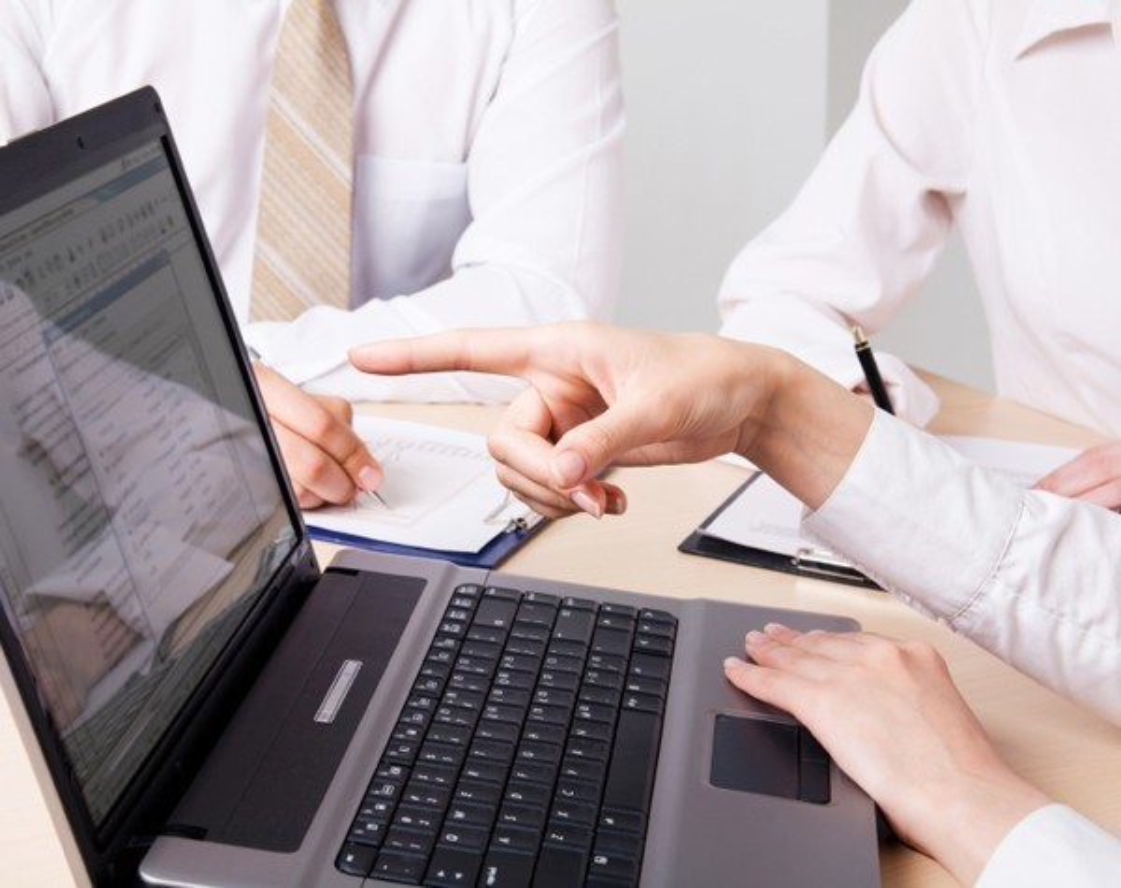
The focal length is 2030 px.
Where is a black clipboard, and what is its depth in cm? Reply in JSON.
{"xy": [770, 558], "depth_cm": 153.0}
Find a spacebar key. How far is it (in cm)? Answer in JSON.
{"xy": [634, 763], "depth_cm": 122.6}
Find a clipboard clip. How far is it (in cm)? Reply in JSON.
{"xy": [826, 565], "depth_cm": 151.8}
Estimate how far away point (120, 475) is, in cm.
118.4
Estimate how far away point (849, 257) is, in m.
2.00
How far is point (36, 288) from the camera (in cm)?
114.1
